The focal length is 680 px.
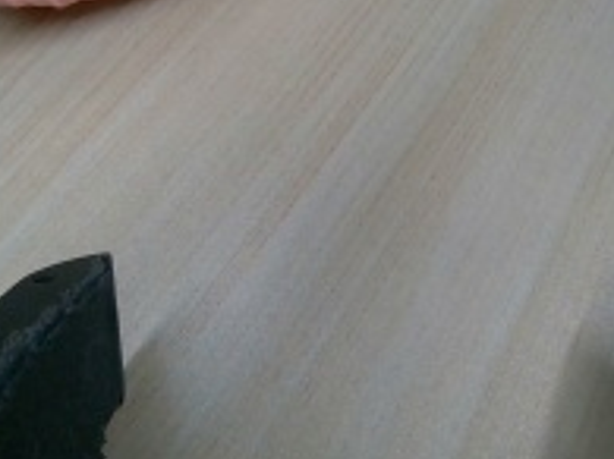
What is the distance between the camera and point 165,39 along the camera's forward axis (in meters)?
0.139

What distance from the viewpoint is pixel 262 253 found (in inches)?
4.50

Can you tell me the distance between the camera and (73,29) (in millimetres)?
141

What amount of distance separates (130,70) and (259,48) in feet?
0.084

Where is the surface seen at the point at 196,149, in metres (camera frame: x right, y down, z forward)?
(-0.020, -0.015, 0.125)

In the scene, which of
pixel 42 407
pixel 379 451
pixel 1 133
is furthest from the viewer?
pixel 1 133

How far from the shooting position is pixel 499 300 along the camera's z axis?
0.109 metres

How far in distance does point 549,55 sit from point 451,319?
0.202 feet

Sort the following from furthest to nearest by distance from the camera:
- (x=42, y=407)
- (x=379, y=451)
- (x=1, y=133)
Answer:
(x=1, y=133)
(x=379, y=451)
(x=42, y=407)

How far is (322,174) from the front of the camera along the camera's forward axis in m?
0.122

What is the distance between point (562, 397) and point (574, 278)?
0.021m

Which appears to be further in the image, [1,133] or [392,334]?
[1,133]

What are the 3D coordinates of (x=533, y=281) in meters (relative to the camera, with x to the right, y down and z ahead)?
(0.037, 0.009, 0.111)

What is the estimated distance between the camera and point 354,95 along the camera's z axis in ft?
0.429

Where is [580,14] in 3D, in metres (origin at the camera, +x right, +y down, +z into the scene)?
(0.057, -0.045, 0.140)

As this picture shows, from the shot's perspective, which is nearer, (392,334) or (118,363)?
(118,363)

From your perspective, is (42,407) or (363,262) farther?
(363,262)

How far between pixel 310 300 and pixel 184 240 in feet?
0.079

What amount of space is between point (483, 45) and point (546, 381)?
6.9 cm

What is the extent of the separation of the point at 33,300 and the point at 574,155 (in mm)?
95

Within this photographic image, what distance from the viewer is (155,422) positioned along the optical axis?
0.101 m

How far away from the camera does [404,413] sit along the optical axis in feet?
0.330

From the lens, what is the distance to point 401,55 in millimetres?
136
